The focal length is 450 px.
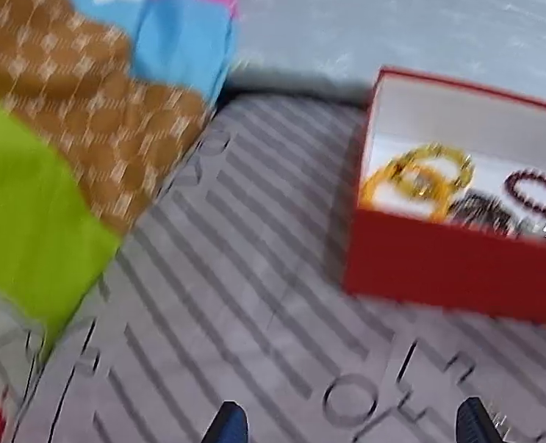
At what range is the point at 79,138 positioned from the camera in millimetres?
339

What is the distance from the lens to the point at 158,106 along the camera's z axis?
0.386m

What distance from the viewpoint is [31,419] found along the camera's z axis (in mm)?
195

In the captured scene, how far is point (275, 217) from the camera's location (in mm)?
295

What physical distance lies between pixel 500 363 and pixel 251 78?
1.060 feet

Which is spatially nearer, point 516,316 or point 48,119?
point 516,316

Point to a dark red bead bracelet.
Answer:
(544,187)

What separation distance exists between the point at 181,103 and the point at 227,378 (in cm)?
25.6

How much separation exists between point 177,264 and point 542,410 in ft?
0.730

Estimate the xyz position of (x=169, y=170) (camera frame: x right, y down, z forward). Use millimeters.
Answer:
(-87, -44, 372)

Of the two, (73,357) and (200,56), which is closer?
(73,357)

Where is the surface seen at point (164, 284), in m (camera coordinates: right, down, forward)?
(-0.063, 0.035, 0.255)

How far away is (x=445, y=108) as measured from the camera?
342 mm

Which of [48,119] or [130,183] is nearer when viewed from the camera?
[48,119]

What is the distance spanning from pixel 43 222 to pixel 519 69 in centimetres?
47.9

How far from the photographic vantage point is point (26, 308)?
0.695 feet

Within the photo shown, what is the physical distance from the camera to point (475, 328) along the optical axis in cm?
22.9

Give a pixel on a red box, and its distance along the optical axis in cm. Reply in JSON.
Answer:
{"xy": [518, 275], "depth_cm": 20.6}

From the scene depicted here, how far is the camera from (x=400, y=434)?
0.187m
